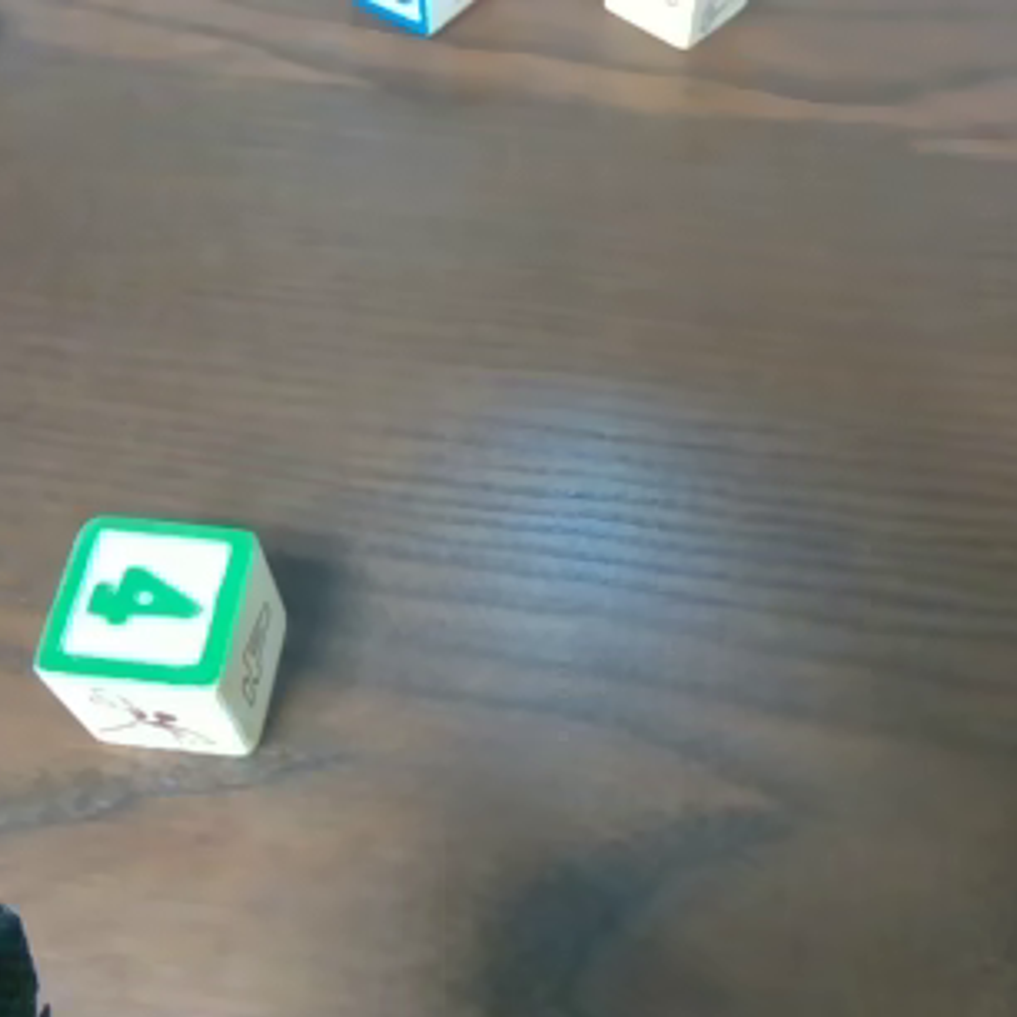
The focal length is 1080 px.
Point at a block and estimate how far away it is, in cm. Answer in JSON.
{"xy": [164, 636], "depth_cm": 17.0}
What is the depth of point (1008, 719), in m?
0.199
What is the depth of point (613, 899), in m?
0.182
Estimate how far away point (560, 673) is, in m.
0.201
